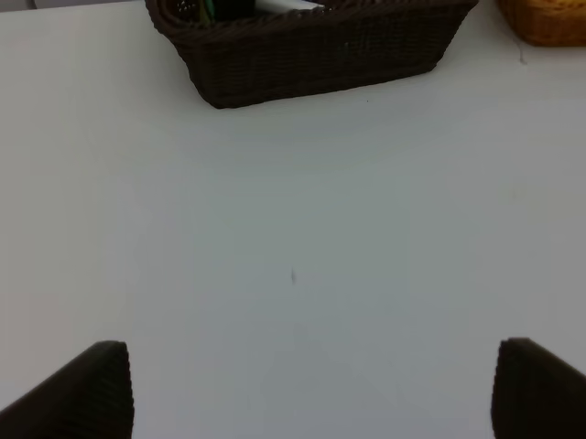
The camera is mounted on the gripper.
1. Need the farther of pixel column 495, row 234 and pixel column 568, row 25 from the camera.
pixel column 568, row 25
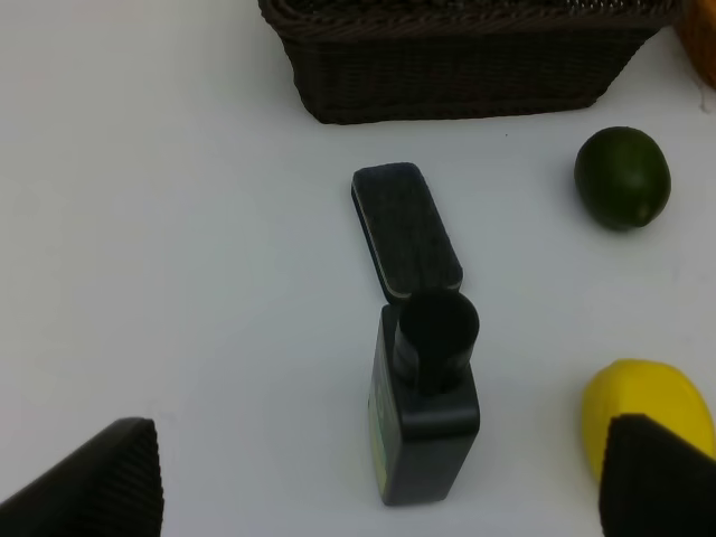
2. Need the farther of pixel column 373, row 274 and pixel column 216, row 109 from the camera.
pixel column 216, row 109
